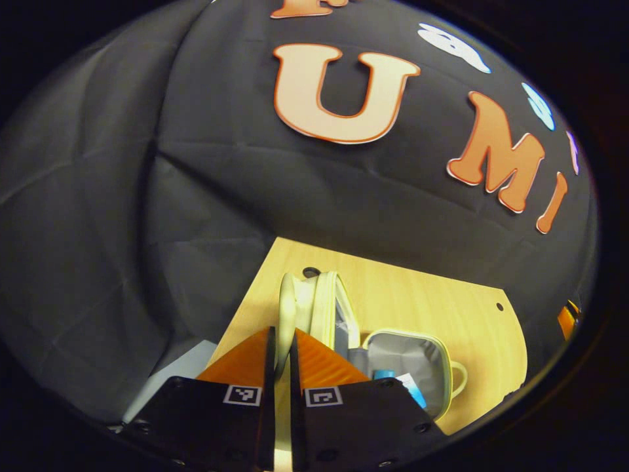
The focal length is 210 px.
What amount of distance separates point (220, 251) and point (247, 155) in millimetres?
415

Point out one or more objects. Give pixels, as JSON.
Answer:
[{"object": "skin care products", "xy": [415, 391]}, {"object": "lid handle", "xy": [287, 308]}]

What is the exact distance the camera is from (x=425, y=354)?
0.422m

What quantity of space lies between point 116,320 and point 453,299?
1236 millimetres

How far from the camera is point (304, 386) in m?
0.072

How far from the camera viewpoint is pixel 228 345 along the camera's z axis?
1.204 feet

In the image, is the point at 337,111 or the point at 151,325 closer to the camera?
the point at 337,111

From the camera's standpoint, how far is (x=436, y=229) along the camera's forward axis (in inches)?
25.17

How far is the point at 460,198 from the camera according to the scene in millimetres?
547

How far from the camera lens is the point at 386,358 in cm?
42.3

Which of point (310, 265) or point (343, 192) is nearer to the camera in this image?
point (343, 192)

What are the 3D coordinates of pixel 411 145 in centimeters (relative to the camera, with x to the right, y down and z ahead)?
(26.8, -27.0, 46.9)

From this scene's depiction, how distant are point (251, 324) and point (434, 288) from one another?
69.5cm

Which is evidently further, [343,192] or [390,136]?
[343,192]

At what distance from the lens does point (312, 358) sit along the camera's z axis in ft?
0.324

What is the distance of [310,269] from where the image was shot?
0.682 meters

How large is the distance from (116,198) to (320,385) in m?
0.620

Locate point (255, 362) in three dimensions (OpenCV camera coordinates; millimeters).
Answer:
(-28, 76, 89)
